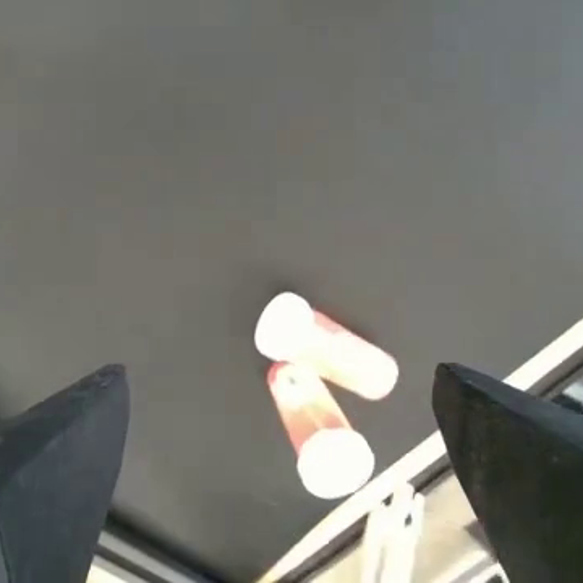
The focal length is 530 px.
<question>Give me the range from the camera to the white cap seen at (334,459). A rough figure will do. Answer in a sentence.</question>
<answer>In this image, the depth of the white cap seen at (334,459) is roughly 19 cm.</answer>
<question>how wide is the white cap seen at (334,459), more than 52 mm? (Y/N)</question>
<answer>N</answer>
